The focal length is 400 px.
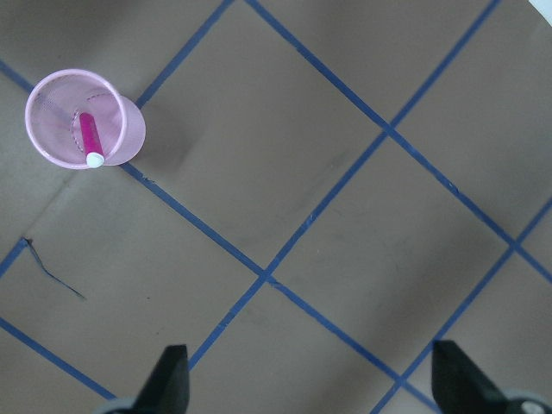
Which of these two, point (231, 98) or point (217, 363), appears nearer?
point (231, 98)

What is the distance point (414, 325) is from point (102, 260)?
407mm

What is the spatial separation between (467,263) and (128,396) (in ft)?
1.541

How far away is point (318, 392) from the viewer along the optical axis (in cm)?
53.0

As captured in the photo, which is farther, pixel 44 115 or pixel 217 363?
pixel 217 363

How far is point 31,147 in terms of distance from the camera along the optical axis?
1.502ft

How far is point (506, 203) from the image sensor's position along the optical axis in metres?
0.529

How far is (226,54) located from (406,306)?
0.391 metres

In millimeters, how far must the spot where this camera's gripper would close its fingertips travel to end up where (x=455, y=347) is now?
55

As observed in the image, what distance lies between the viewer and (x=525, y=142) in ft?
1.714

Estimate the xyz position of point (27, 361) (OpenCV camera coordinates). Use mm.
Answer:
(-304, 188, 484)

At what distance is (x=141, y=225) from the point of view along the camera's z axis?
1.578ft

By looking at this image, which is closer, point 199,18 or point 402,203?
point 199,18

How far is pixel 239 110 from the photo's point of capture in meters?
0.479

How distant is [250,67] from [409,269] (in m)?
0.324

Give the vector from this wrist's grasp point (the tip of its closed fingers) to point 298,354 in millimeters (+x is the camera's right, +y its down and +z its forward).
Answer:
(16, 134, 361)

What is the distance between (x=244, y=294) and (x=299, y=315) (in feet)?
0.251

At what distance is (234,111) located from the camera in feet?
1.569

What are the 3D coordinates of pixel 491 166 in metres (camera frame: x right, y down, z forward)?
(0.277, -0.052, 0.521)

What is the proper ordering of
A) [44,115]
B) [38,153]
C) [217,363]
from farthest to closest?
[217,363], [38,153], [44,115]

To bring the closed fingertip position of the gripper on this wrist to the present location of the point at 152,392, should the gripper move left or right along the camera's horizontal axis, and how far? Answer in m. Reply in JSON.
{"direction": "left", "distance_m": 0.047}

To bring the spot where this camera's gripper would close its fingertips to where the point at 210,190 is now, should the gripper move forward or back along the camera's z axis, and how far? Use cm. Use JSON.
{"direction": "forward", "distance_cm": 32.5}

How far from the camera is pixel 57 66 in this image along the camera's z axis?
1.481 feet

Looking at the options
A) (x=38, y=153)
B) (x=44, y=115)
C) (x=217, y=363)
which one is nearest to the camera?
(x=44, y=115)

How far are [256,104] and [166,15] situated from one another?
0.142m

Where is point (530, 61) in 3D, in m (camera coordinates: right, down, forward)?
(0.324, -0.186, 0.510)

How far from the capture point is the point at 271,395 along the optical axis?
0.523m
